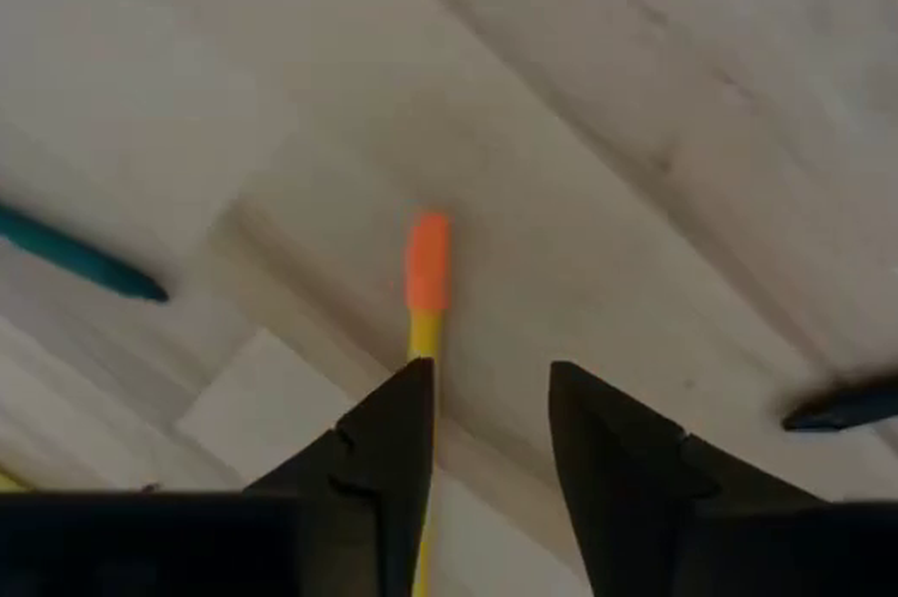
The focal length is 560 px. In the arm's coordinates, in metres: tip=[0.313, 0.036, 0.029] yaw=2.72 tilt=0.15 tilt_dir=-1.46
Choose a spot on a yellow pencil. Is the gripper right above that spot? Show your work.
Yellow pencil: at (426, 253)
Where the gripper would land: (501, 328)
Gap right in the picture ≈ -0.020 m
Gap up in the picture ≈ 0.022 m
Picture right, in the arm's axes = (cos(yaw), sin(yaw)) = (cos(2.72), sin(2.72)) = (-0.912, 0.409)
Picture up, in the arm's axes = (-sin(yaw), cos(yaw)) = (-0.409, -0.912)
Move = gap right × picture right + gap up × picture up = -0.020 × (-0.912, 0.409) + 0.022 × (-0.409, -0.912) = (0.009, -0.028) m
Goal = tip + move = (0.313, 0.036) + (0.009, -0.028) = (0.322, 0.008) m
Length of the move = √(0.009² + (-0.028)²) = 0.029 m
Lined up (within 0.02 m)? 0.029 ≥ 0.02, so no
